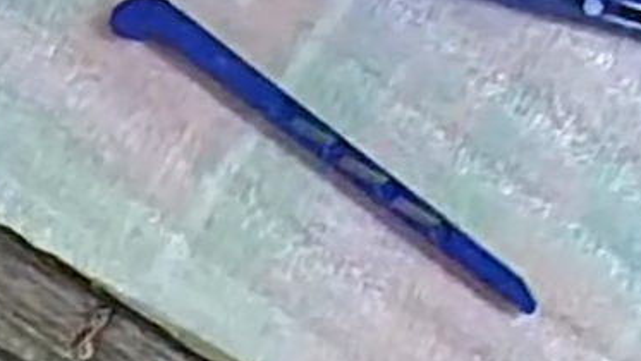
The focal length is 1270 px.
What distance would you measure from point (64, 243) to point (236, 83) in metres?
0.057

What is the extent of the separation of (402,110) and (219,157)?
0.047m

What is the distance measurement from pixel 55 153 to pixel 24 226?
0.75 inches

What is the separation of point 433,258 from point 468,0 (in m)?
0.064

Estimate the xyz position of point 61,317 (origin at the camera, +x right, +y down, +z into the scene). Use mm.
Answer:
(-64, 33, 307)

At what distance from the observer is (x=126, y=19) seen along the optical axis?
0.308 meters

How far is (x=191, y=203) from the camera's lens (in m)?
0.309

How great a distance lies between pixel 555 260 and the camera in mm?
317

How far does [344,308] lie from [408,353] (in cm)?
1.9

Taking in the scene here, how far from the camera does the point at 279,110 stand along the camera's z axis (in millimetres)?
312

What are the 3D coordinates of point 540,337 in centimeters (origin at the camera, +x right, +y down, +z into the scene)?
(5.4, 3.9, 31.4)

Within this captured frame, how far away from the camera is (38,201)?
0.985 feet

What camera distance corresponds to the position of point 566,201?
1.046 feet

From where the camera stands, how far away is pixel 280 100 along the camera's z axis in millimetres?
312

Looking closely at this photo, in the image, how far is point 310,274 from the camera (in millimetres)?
310

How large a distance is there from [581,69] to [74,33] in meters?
0.125

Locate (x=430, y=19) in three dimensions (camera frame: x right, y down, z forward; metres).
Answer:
(0.027, -0.039, 0.320)

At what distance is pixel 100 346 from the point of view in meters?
0.307
